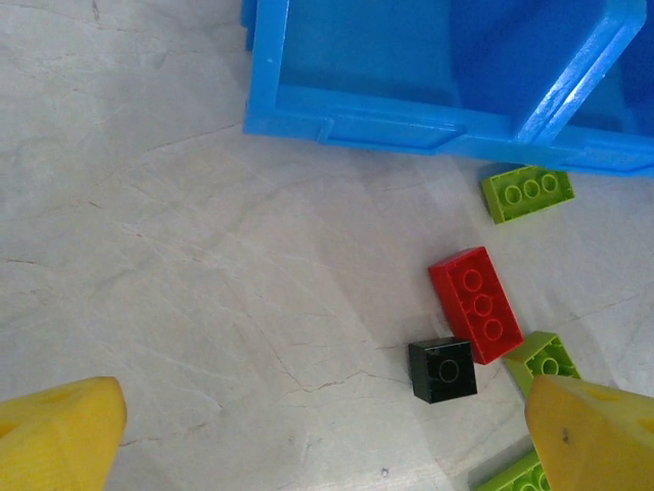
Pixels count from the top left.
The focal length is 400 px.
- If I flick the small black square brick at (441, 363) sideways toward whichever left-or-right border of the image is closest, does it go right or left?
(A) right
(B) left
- A
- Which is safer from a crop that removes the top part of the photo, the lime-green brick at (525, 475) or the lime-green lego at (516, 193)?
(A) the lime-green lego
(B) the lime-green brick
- B
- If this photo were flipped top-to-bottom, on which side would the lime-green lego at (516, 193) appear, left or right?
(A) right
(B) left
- A
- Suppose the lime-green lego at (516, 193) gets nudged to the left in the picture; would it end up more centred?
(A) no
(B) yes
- B
